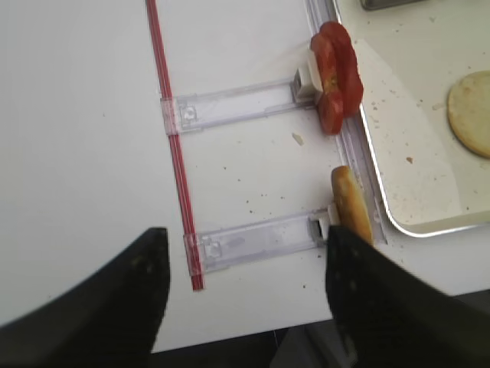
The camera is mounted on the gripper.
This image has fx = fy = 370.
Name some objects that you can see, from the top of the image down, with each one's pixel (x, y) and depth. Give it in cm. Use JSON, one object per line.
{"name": "red tomato slice", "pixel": [323, 49], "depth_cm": 32.8}
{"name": "white tray", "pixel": [410, 56], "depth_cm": 38.4}
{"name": "red tomato slice", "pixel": [349, 82], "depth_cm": 31.6}
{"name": "round flat bread", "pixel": [468, 100], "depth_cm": 36.5}
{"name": "red tomato slice", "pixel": [330, 105], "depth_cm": 32.8}

